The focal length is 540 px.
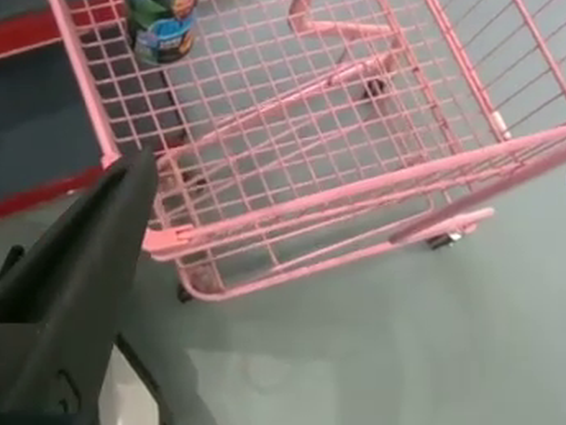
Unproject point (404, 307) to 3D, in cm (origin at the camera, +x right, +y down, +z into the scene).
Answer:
(25.6, 20.0, 112.9)

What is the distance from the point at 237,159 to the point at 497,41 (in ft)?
2.501

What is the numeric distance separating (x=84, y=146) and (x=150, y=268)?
0.866ft

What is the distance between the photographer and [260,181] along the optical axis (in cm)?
110.9

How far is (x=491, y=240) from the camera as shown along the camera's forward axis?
1.164m

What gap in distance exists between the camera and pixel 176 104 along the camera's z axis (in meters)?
1.023

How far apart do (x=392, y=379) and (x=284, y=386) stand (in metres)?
0.221

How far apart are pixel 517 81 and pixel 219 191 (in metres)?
0.801

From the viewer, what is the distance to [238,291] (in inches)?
38.47

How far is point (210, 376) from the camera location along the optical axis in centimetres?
107.3

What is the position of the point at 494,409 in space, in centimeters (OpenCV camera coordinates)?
(44.3, 41.1, 111.9)

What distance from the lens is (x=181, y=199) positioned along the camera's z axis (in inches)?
42.66

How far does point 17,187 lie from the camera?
99.2 centimetres

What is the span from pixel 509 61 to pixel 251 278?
851mm

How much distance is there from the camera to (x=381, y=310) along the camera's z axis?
1123 millimetres

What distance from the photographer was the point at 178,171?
1021 millimetres

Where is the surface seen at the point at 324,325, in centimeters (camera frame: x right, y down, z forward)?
(8.5, 22.9, 110.4)

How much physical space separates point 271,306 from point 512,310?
1.721ft
